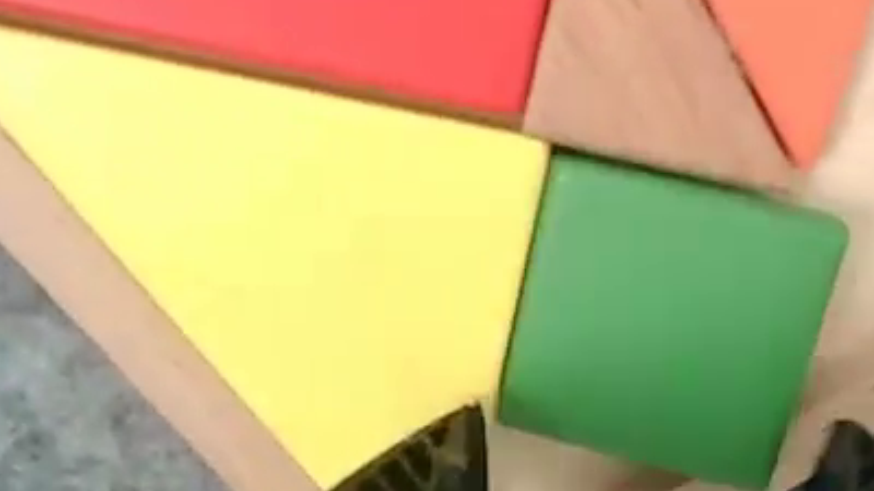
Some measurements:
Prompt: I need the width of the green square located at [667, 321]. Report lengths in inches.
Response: I'd put it at 1.5in.

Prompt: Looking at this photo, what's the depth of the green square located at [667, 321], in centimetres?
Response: I'd estimate 12.3cm.

